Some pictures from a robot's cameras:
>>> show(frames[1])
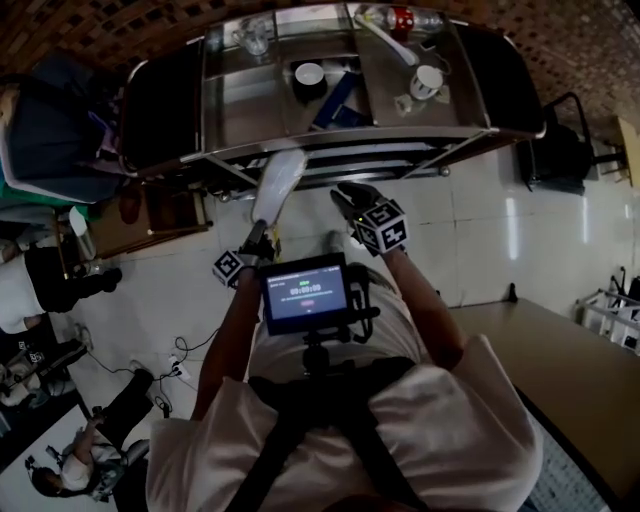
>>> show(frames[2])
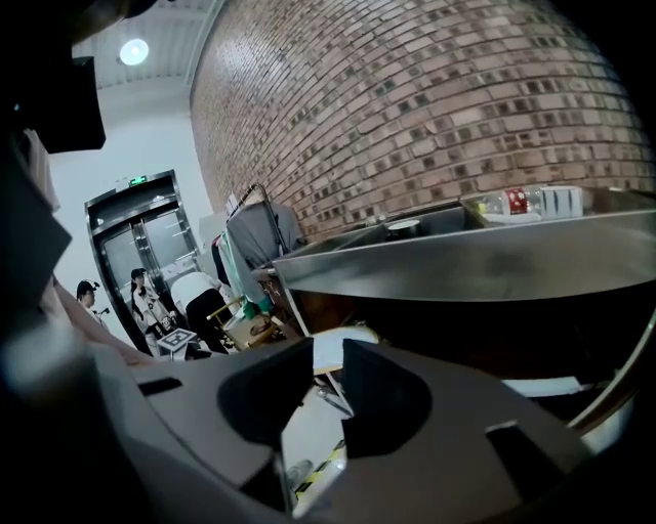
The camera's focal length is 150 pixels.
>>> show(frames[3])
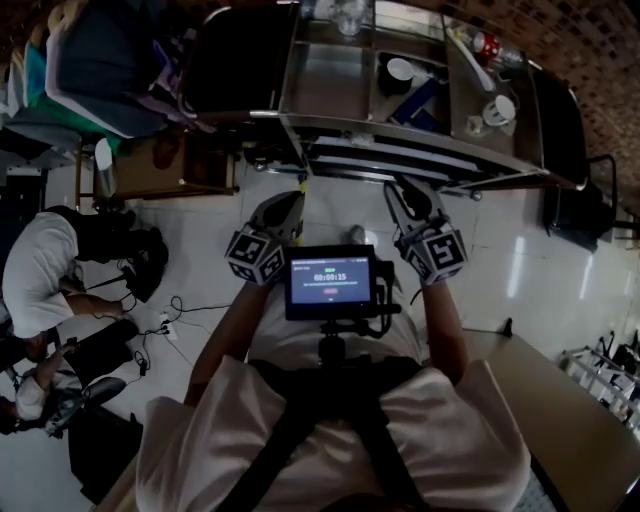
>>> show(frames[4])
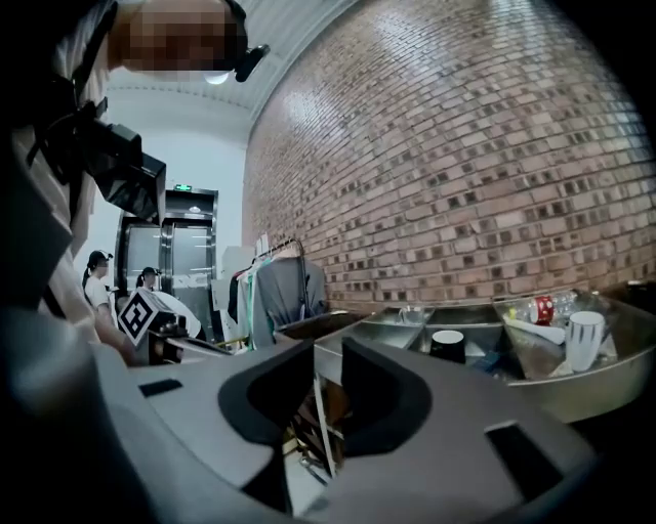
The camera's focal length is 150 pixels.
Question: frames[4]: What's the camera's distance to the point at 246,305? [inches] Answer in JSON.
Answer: {"estimate_in": 49.7}

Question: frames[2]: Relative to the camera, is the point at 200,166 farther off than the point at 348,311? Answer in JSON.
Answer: {"estimate": true}

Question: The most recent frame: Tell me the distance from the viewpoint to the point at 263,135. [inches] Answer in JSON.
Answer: {"estimate_in": 90.4}

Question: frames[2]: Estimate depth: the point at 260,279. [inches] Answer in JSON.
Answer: {"estimate_in": 19.9}

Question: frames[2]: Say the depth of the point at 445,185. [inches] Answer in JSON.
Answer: {"estimate_in": 17.6}

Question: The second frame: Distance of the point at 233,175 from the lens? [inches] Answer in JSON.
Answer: {"estimate_in": 57.1}

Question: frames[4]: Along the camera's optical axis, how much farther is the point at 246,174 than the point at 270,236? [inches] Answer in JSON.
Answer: {"estimate_in": 44.6}

